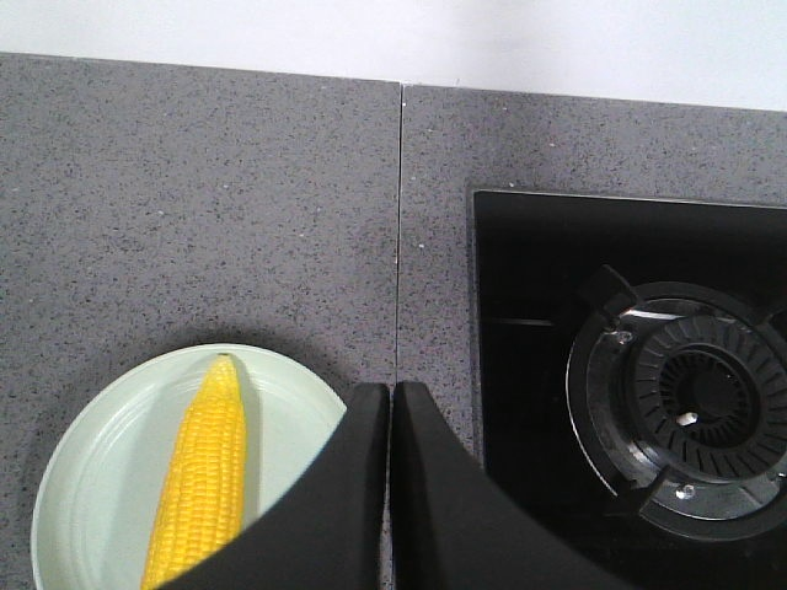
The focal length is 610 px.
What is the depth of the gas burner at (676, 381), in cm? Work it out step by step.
Physical size: about 17.4 cm
Edge pixels: (676, 283), (676, 534)
Size in the image = 534 - 283 = 251 px
Depth = focal length * physical size / size in the image = 610 * 17.4 / 251 = 42.3 cm
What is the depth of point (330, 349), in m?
0.423
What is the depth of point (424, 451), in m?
0.089
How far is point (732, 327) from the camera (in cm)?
42.5
